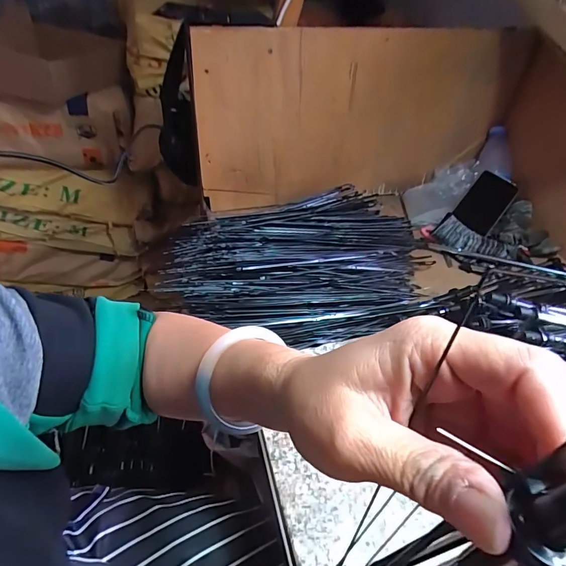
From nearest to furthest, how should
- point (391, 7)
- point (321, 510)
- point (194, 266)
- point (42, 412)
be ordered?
point (42, 412) < point (321, 510) < point (194, 266) < point (391, 7)

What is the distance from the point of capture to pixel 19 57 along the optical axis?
0.875m

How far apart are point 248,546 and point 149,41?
109.4 centimetres

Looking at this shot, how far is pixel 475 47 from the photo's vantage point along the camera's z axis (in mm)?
592

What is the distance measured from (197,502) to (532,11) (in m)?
0.803

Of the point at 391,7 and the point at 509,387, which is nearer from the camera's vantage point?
the point at 509,387

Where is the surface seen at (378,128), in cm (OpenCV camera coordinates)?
(18.4, -29.6, 73.6)

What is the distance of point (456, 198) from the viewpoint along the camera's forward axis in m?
0.743

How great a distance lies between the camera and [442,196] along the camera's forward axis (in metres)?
0.778

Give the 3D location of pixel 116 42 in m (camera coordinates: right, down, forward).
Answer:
(-0.473, -0.684, 1.094)

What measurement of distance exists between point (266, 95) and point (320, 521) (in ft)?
1.951

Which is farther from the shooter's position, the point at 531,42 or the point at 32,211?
the point at 32,211

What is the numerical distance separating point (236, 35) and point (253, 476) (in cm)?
84.4

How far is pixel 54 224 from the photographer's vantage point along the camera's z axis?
1.172 meters

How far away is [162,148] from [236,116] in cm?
17.2

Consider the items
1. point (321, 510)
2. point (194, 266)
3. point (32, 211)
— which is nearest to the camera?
point (321, 510)

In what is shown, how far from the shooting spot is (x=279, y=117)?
2.246ft

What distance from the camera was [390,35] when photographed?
56.5 centimetres

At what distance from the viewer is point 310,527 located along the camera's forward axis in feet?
1.084

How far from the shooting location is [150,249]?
3.960ft

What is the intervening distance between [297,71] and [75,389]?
1.767 ft

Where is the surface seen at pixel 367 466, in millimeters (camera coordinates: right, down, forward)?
(28, 60, 126)

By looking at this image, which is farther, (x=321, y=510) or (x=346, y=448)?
(x=321, y=510)
